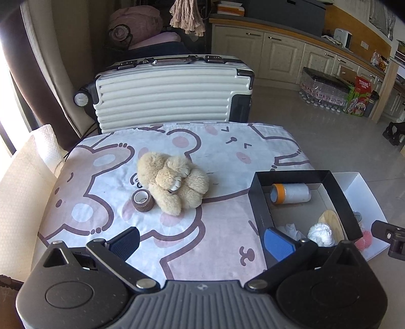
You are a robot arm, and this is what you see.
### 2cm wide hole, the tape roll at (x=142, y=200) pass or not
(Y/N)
N

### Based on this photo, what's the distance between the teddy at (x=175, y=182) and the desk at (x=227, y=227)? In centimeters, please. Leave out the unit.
13

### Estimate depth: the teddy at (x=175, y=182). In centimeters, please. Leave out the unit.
34

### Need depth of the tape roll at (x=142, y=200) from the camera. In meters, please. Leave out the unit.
0.36

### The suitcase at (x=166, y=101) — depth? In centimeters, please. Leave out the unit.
49

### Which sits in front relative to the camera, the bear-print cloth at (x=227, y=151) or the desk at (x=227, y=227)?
desk

